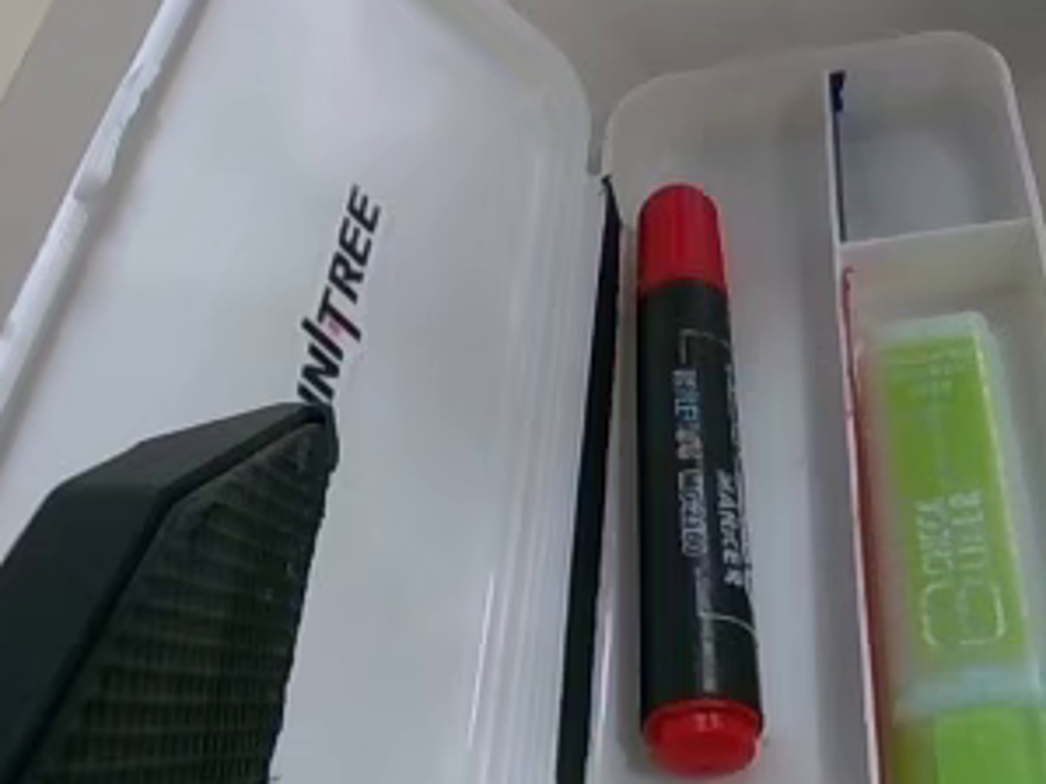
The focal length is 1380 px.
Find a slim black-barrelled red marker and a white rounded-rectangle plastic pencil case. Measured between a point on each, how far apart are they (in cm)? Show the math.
Slim black-barrelled red marker: at (697, 481), depth ≈ 24.1 cm
White rounded-rectangle plastic pencil case: at (397, 260), depth ≈ 25.0 cm
Gap in the image plane ≈ 6.7 cm
Depth gap = 25.0 - 24.1 = 0.9 cm
Distance = √(gap in the image plane² + depth gap²) = √(6.7² + 0.9²) = 6.8 cm
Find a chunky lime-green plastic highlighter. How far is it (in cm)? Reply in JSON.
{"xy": [981, 638], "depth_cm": 21.4}
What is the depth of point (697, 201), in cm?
28.7
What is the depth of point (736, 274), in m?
0.285
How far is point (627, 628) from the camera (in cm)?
23.7
